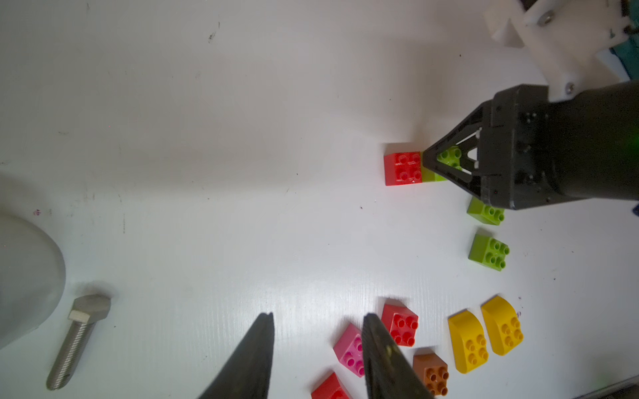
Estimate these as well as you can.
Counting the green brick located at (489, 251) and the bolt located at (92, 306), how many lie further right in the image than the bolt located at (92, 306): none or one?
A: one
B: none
A

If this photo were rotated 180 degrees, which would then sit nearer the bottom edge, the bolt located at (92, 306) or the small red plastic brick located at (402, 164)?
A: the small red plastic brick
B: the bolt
A

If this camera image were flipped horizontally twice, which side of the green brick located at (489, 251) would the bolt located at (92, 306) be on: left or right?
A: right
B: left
B

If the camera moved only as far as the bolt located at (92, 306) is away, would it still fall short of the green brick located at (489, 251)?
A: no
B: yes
B

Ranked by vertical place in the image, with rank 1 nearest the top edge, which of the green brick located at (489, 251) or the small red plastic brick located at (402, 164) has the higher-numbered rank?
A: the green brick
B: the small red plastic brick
A

